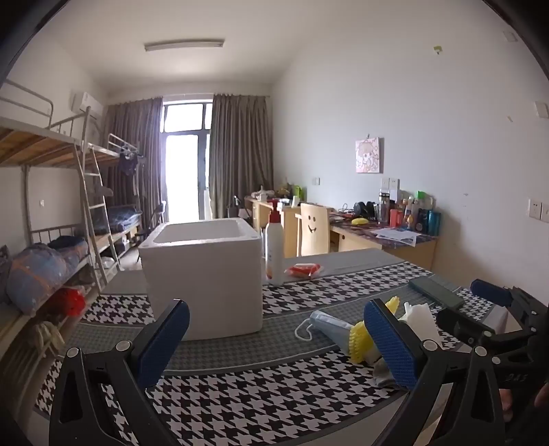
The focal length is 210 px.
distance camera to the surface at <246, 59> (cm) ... 249
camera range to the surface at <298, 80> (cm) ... 250
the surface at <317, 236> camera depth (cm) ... 137
